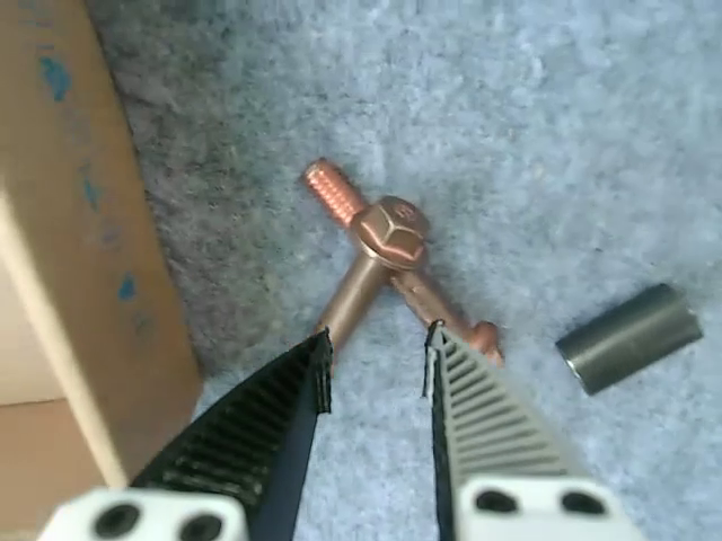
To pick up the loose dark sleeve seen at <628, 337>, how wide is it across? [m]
around 0.018m
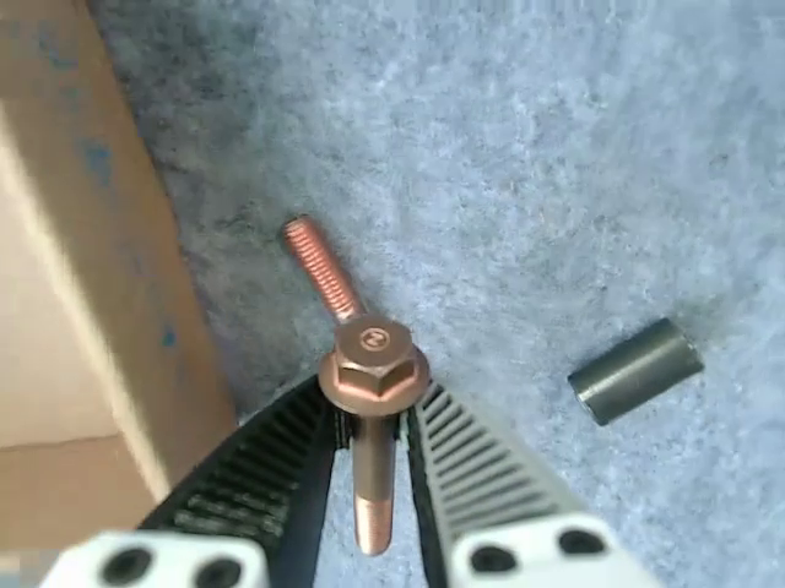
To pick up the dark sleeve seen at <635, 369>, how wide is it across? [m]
around 0.017m
